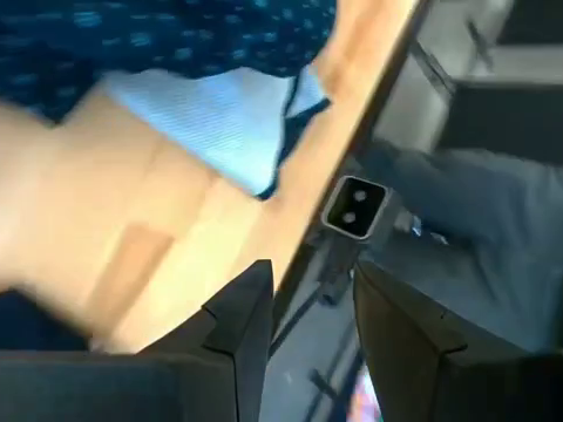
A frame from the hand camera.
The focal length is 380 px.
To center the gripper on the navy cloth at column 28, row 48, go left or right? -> Left
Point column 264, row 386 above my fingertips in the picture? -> No
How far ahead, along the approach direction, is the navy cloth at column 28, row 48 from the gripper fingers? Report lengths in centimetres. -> Approx. 7.3 cm
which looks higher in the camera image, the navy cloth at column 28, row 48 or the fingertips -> The navy cloth at column 28, row 48
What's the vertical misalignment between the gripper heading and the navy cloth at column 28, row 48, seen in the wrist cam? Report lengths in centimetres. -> 6.7 cm up
